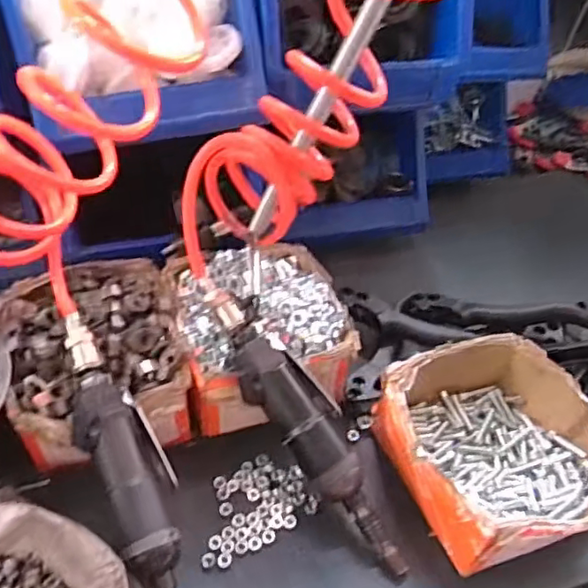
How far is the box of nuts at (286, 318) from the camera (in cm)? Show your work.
Opposite edges: (222, 251), (261, 426)
Real size ≈ 16.1 cm
Apparent size = √((261 - 222)² + (426 - 251)²) = 179 px
Focal length ≈ 590 px
Depth = focal length × real size / apparent size = 590 × 16.1 / 179 = 53.1 cm
